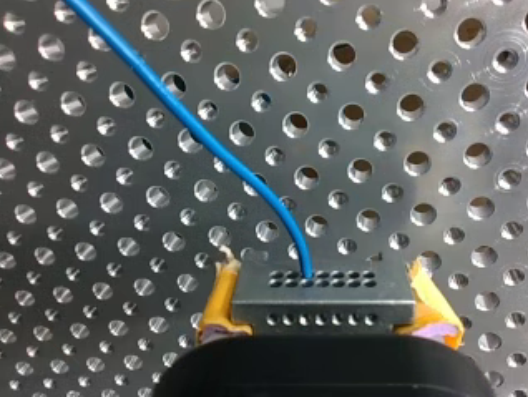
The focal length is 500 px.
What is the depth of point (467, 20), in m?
0.157
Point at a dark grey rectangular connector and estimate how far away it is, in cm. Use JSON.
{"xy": [354, 301], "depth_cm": 11.3}
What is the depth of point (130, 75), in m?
0.177
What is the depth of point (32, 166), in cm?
19.8
